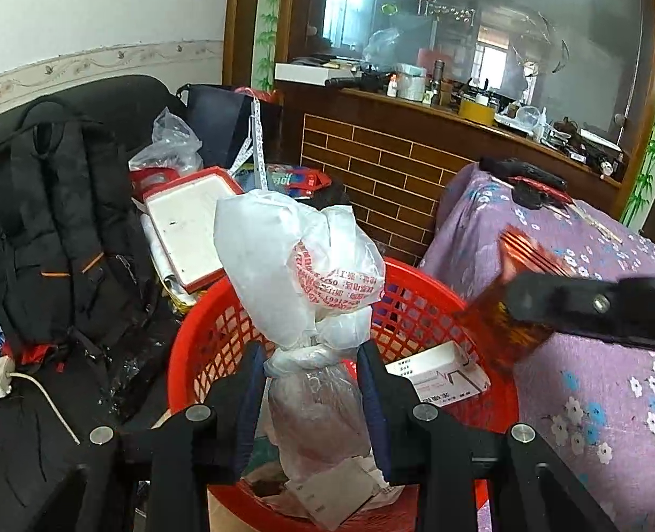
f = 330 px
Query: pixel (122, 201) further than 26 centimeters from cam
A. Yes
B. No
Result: A
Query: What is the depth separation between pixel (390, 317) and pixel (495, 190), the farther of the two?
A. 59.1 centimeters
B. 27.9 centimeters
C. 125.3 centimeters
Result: B
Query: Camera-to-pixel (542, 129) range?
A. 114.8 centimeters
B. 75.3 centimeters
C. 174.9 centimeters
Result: B
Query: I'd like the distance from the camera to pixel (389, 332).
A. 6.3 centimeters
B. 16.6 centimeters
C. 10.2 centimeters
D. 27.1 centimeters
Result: D
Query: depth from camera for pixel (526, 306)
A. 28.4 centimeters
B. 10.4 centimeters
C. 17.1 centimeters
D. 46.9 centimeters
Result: B
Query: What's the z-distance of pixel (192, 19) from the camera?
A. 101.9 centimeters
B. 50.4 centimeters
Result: A
